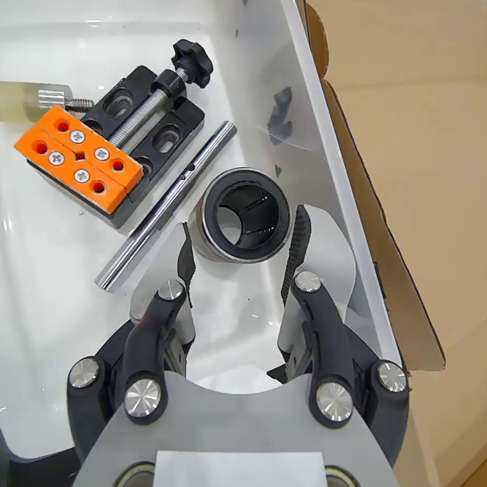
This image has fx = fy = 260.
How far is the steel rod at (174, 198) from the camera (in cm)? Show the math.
Real size ~ 15.2 cm
Opposite edges: (103, 289), (233, 124)
Apparent size = sqrt((233 - 103)**2 + (289 - 124)**2) = 210 px
Depth = focal length * real size / apparent size = 260 * 15.2 / 210 = 18.8 cm
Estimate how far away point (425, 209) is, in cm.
19.8
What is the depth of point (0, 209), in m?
0.165
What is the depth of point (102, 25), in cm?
19.7
